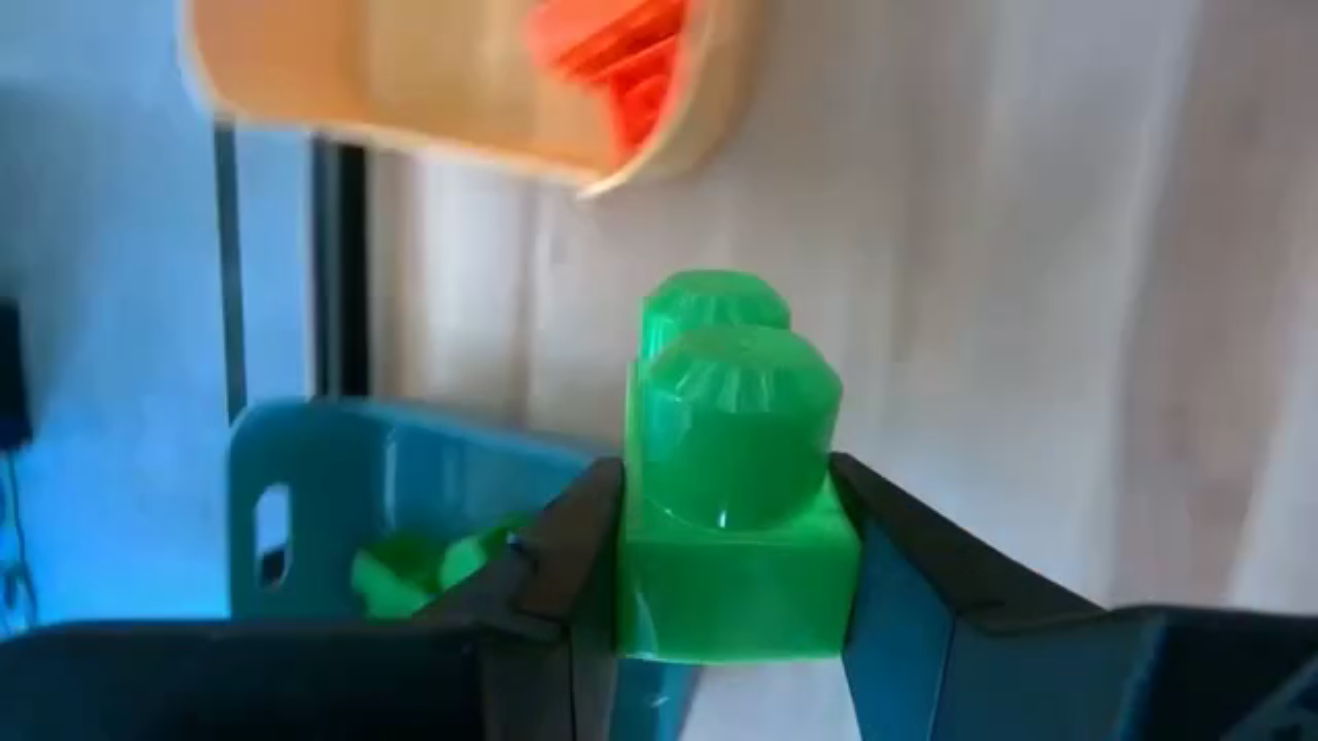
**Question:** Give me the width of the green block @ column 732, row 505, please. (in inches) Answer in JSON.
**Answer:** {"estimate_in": 1}

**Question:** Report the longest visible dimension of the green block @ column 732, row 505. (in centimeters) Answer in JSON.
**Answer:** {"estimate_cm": 6}

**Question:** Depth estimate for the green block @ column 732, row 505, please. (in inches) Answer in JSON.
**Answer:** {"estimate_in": 3}

